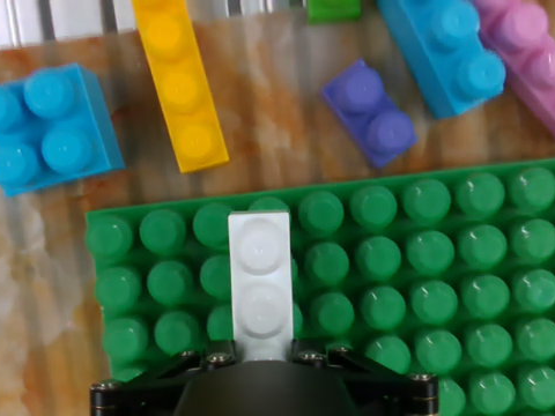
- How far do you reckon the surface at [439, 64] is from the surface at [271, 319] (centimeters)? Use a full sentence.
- The distance from the surface at [439, 64] to the surface at [271, 319] is 20.0 centimeters.
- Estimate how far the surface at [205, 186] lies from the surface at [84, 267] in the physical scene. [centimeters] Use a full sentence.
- Measured in 3D, the distance from the surface at [84, 267] to the surface at [205, 186] is 9.6 centimeters.
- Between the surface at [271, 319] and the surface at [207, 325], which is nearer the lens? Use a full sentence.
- From the camera's viewpoint, the closer of the surface at [207, 325] and the surface at [271, 319] is the surface at [271, 319].
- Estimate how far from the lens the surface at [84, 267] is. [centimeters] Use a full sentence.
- Seen from the camera, the surface at [84, 267] lies at a depth of 34.4 centimeters.
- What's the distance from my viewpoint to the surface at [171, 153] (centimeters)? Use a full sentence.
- The surface at [171, 153] appears at a camera distance of 34.1 centimeters.
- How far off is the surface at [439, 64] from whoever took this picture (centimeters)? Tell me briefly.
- The surface at [439, 64] sits 30.4 centimeters from the camera.
